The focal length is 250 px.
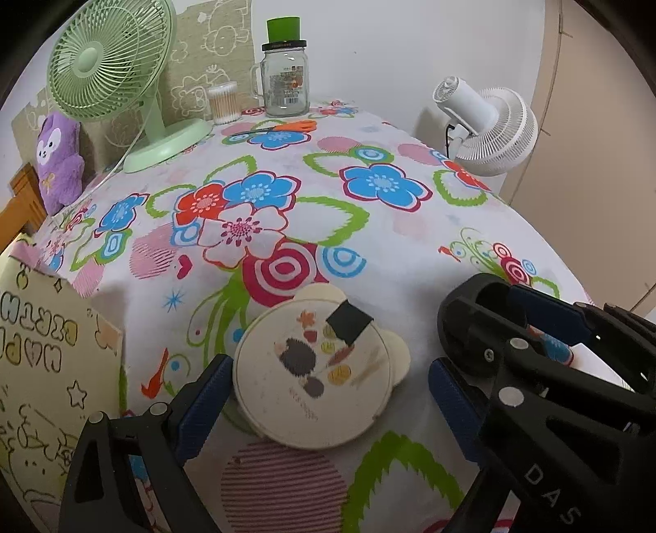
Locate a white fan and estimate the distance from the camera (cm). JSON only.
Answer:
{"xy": [488, 123], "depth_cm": 42.9}

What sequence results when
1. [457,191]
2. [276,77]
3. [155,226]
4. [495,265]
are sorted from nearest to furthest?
[495,265]
[155,226]
[457,191]
[276,77]

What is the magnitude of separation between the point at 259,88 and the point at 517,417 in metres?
0.59

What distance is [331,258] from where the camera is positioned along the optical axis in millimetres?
155

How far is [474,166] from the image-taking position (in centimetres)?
51.2

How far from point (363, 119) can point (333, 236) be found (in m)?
0.29

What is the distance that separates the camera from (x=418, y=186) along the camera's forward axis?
0.21m

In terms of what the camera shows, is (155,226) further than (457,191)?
No

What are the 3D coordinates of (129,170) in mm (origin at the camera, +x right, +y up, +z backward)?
(-320, 185, -273)

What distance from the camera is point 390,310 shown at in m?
0.13

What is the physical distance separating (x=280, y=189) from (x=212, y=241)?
76 millimetres

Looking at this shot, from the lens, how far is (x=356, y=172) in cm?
22.2

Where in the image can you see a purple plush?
(58, 160)

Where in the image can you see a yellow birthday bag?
(44, 369)

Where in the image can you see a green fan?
(106, 61)

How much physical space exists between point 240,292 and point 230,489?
0.354 feet

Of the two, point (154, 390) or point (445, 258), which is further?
point (445, 258)

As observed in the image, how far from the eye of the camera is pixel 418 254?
158mm

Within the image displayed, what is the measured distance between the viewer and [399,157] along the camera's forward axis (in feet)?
0.81

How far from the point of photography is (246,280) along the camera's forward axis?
14.6 cm

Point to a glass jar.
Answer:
(285,77)

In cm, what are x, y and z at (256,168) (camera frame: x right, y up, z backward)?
(-7.6, 12.1, -23.1)
